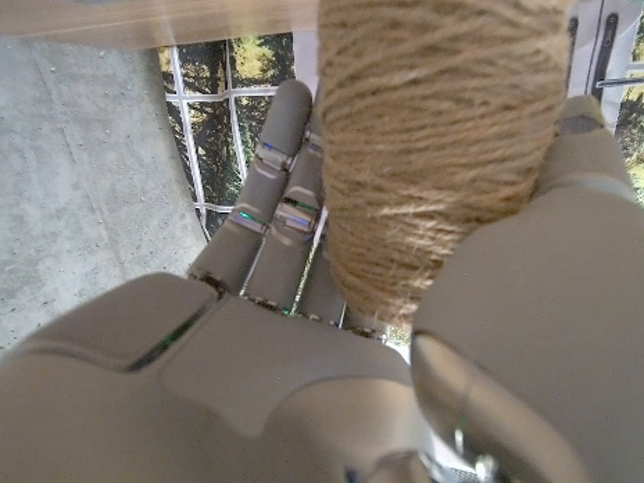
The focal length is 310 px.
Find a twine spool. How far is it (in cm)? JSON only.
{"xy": [442, 64], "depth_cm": 6.1}
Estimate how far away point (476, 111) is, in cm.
6.2
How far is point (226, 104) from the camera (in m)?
0.564
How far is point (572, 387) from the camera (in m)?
0.040
